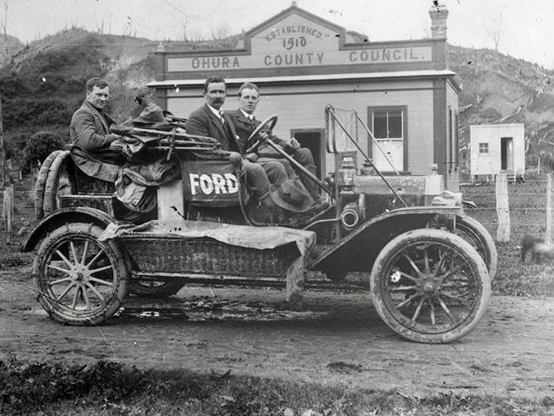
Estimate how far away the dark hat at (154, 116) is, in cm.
554.3
